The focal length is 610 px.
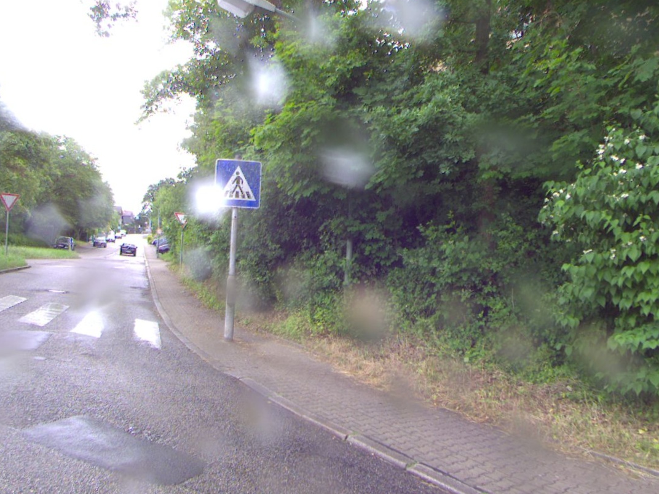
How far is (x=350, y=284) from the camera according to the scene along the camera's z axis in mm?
10843

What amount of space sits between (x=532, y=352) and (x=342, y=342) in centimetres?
342

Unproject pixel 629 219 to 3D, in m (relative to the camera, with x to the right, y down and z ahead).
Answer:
(2.97, -0.26, 6.18)

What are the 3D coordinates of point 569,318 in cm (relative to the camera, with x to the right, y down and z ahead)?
(272, 79, 700)

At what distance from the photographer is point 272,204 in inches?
499

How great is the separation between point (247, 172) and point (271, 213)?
1238mm

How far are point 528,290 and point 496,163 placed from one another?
1.74 metres

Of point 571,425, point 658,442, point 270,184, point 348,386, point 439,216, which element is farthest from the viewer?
point 270,184

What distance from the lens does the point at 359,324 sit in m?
10.6

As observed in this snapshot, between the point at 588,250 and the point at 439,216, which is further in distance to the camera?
the point at 439,216

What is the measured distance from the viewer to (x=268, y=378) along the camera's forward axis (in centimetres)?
798

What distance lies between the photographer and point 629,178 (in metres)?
6.02

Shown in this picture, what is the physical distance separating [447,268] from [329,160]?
2611mm

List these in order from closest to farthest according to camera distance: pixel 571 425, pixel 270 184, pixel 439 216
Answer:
pixel 571 425 < pixel 439 216 < pixel 270 184

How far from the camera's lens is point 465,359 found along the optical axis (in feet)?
28.3

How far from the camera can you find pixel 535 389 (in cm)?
754

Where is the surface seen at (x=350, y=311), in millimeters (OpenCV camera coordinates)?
(353, 1099, 10674)

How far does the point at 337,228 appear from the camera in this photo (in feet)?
34.7

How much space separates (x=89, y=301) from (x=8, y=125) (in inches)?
313

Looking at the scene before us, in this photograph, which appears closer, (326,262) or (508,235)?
(508,235)

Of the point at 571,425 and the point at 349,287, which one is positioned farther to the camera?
the point at 349,287

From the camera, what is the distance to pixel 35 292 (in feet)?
52.8

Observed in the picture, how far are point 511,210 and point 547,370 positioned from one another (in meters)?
2.84
